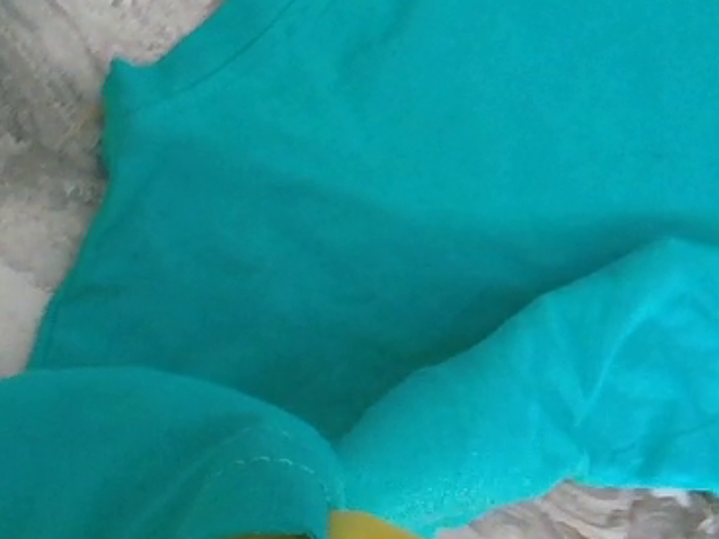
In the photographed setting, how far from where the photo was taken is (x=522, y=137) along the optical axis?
297 mm

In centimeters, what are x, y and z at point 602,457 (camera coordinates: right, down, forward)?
(8.7, 6.8, 28.2)

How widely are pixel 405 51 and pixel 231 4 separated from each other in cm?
6.5

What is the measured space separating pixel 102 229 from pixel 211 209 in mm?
33

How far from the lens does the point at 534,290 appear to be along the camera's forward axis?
28.5 cm

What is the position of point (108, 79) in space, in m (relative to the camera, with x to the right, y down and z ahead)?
(-0.074, -0.056, 0.222)

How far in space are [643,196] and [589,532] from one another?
0.136 meters

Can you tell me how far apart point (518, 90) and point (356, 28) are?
0.071 metres

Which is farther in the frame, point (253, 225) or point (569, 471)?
point (569, 471)

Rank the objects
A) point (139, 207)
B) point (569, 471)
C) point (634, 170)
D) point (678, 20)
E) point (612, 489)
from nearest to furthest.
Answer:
point (139, 207) < point (569, 471) < point (612, 489) < point (634, 170) < point (678, 20)

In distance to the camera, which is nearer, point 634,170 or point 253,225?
point 253,225

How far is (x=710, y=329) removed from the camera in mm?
312

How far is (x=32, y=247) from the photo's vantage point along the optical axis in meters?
0.207

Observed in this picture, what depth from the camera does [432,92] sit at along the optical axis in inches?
10.99

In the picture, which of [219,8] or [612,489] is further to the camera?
[612,489]

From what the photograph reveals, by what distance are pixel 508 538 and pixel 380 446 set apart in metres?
0.084

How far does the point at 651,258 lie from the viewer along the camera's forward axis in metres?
0.303

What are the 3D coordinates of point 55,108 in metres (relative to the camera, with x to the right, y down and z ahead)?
(-0.088, -0.047, 0.216)

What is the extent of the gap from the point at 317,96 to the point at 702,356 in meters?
0.183

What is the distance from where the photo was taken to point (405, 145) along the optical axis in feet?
0.883

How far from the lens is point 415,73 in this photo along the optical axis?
0.277 m

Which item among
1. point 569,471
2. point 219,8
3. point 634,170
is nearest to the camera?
point 219,8

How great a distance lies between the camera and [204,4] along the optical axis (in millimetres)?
244
